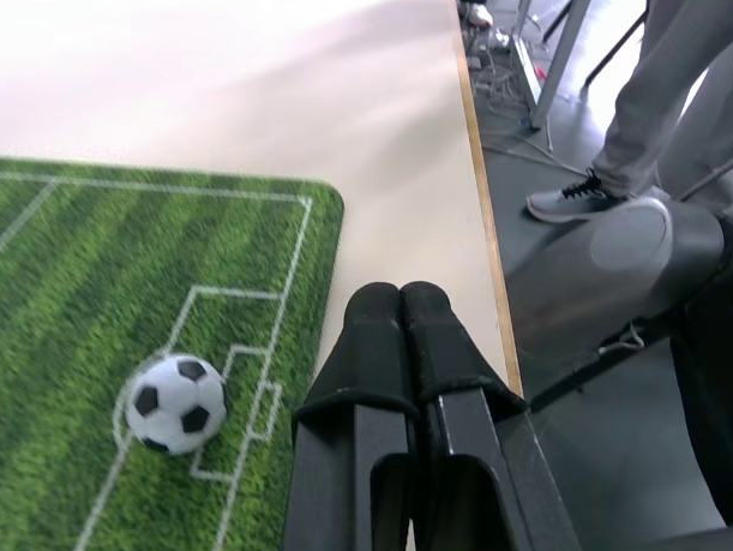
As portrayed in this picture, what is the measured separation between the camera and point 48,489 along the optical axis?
0.113 m

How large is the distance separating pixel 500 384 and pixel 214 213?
5.69 inches

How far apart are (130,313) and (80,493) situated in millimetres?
56

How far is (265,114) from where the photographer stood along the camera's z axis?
0.236m

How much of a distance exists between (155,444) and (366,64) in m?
0.237

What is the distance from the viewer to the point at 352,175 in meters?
0.201

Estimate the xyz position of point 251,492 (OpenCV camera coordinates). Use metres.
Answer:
(-0.028, 0.053, 0.113)

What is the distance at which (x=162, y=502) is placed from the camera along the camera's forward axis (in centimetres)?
11.1

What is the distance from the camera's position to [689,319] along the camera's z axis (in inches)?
13.16

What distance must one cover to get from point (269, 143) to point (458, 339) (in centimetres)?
17.0

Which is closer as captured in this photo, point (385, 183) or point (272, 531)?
point (272, 531)

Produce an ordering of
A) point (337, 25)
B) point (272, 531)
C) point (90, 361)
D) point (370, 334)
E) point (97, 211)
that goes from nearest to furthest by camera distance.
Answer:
1. point (370, 334)
2. point (272, 531)
3. point (90, 361)
4. point (97, 211)
5. point (337, 25)

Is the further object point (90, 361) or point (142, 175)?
point (142, 175)

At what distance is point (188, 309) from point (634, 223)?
334mm

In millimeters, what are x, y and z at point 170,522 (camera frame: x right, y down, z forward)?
(-46, 58, 108)

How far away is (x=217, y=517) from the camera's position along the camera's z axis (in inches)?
4.28

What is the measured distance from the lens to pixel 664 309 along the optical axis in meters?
0.351

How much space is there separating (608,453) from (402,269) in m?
0.817

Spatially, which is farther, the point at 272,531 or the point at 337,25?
the point at 337,25

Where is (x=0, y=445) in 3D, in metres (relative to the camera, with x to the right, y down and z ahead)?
(-0.096, 0.045, 0.120)

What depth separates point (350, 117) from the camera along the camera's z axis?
235 mm

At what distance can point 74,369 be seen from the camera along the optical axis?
0.136m

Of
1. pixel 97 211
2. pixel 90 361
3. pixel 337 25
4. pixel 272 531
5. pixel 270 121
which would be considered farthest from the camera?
pixel 337 25
